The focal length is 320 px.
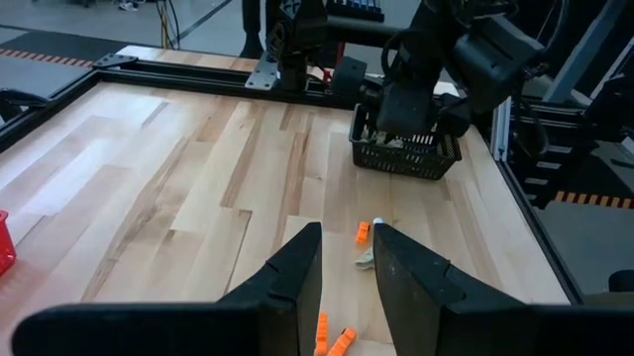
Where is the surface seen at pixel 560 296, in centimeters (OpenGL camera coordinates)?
(26.2, -12.6, -34.6)

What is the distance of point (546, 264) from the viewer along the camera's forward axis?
37.6cm

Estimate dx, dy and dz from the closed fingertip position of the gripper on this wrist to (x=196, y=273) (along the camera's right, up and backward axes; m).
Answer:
(-0.137, -0.076, -0.219)

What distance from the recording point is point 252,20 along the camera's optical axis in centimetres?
251.2

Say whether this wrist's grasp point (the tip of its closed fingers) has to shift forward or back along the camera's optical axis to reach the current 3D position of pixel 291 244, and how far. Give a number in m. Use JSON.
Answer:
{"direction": "back", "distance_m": 0.023}

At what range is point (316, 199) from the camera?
0.425 meters

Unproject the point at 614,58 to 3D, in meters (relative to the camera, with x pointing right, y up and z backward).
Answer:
(1.942, 0.806, -2.095)

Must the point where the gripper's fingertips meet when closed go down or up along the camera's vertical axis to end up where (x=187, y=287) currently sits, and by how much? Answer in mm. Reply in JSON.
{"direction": "down", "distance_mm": 87}

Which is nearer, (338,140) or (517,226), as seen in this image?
(517,226)

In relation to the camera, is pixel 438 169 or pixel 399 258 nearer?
pixel 399 258

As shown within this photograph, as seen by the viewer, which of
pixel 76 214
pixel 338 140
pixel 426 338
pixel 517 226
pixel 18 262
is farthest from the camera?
pixel 338 140

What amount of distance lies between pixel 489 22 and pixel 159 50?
0.673m

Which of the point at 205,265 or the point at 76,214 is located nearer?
the point at 205,265

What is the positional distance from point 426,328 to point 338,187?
379mm

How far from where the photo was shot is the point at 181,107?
561mm

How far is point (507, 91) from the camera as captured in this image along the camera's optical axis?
0.302 metres

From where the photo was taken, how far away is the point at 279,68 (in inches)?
22.86

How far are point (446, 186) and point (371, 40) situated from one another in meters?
0.530

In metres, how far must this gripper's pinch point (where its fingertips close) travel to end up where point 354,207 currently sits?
0.312

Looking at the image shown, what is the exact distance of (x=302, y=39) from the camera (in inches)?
20.50

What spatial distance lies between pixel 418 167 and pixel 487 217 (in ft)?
0.367

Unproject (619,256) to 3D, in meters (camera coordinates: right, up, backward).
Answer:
(1.419, -0.359, -1.504)

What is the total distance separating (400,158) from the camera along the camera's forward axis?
1.477 feet

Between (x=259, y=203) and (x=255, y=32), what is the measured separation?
253.2 centimetres

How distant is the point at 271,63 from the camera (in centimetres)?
67.3

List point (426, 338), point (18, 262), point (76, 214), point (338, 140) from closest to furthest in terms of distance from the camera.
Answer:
point (426, 338)
point (18, 262)
point (76, 214)
point (338, 140)

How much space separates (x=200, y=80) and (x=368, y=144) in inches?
14.38
